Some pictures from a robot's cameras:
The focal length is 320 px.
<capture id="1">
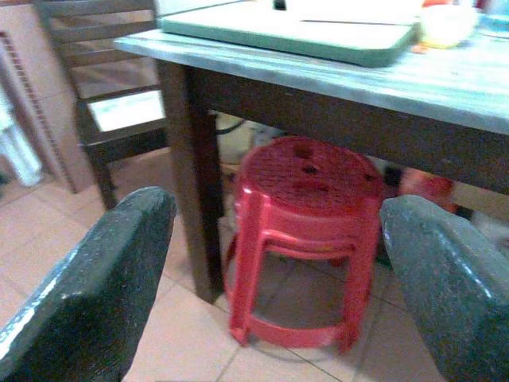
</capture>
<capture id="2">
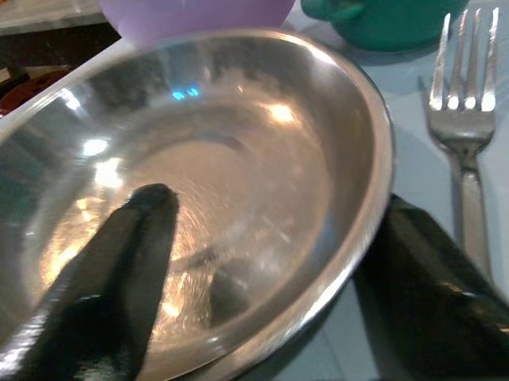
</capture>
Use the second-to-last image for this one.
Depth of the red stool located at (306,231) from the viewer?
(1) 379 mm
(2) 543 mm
(2) 543 mm

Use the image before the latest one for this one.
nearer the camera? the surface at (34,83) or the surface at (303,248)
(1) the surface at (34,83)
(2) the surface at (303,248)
(2) the surface at (303,248)

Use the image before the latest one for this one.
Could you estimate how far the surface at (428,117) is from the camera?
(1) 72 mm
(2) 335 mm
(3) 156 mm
(2) 335 mm

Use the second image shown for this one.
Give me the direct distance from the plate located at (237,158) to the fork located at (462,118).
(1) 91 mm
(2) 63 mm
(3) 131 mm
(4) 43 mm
(1) 91 mm

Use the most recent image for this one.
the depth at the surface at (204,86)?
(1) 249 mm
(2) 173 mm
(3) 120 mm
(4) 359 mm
(2) 173 mm

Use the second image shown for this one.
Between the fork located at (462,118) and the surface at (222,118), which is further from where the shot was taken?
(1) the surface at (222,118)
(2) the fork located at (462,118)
(1) the surface at (222,118)

